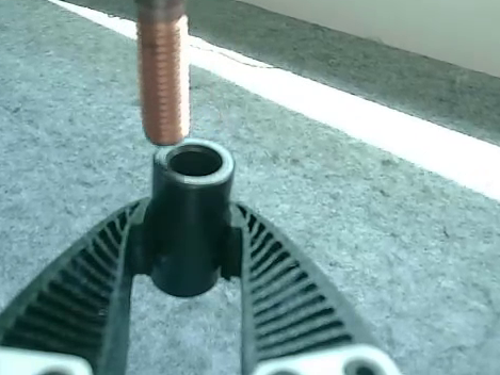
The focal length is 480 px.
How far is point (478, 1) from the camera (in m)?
0.420
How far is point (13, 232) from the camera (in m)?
0.276
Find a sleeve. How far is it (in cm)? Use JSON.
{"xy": [191, 211], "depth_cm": 10.8}
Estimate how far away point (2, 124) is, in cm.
36.1
